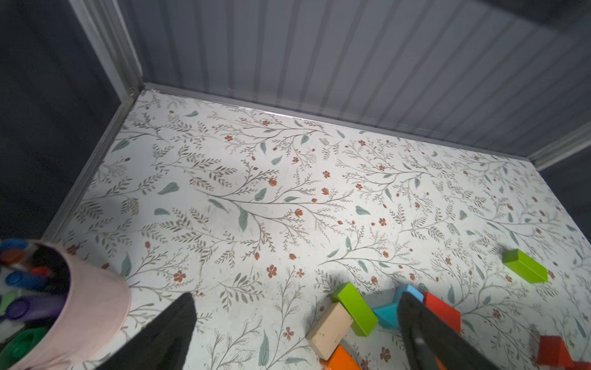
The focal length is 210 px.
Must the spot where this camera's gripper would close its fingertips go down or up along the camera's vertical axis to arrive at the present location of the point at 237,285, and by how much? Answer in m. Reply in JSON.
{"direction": "down", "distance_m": 0.083}

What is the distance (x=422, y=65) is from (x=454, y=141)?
31.1cm

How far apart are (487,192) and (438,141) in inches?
6.61

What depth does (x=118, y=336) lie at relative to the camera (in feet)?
0.782

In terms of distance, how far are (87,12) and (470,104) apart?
31.90 inches

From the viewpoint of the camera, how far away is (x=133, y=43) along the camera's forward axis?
40.3cm

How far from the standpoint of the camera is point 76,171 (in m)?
0.347

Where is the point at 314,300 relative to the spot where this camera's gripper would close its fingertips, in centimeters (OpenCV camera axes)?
(2.8, 11.1, 21.2)

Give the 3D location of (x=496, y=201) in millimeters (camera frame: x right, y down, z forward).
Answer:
(509, 39, 522)

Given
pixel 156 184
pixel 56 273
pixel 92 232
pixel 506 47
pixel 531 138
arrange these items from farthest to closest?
1. pixel 531 138
2. pixel 506 47
3. pixel 156 184
4. pixel 92 232
5. pixel 56 273

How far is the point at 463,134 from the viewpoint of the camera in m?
0.616

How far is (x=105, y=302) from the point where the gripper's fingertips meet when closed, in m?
0.226

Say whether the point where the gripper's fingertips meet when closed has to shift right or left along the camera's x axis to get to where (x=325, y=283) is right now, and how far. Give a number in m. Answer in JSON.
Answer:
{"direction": "right", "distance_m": 0.048}

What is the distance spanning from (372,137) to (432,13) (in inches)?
9.44

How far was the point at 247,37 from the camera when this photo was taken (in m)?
0.400

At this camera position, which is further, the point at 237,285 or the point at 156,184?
the point at 156,184

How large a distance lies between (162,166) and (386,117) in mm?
535

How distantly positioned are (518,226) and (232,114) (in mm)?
715

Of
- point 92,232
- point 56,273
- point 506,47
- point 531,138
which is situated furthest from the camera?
point 531,138

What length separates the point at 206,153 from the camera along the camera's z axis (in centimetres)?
38.8

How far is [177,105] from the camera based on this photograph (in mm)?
426

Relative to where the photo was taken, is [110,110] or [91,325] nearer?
[91,325]

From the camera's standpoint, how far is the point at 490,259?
0.425 m

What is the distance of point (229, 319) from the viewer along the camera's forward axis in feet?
0.891

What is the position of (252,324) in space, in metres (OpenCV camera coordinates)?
(-0.057, 0.174, 0.275)

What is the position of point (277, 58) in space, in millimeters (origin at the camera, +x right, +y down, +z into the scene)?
(-38, -247, 434)
